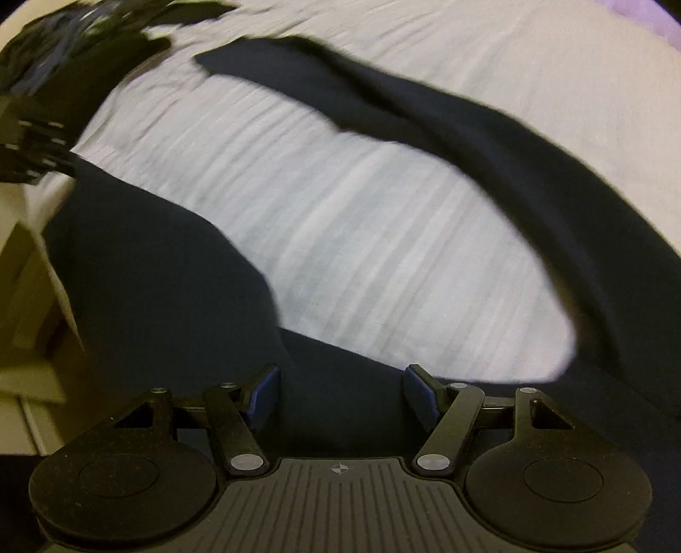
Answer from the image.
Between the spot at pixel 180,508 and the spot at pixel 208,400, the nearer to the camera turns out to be the spot at pixel 180,508.
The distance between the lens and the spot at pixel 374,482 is 5.3 cm.
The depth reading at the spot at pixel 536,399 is 7.9 cm.
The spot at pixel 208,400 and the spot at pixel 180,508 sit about 4.5 cm from each other.
